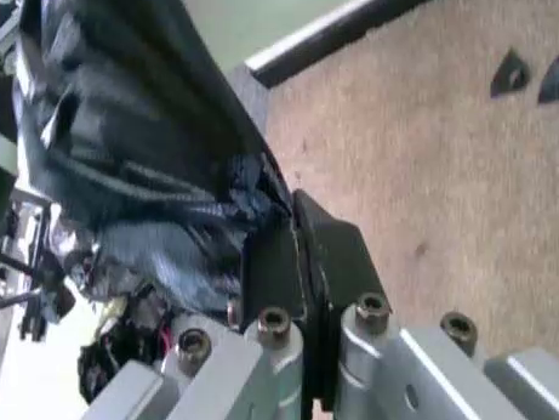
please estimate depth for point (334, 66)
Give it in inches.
30.5 in
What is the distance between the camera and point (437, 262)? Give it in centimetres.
55.3 cm
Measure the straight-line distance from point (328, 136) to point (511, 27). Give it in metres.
0.309 m
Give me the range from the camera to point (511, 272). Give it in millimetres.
487 mm
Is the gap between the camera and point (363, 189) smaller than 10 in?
no
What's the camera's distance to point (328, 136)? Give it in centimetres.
75.3 cm
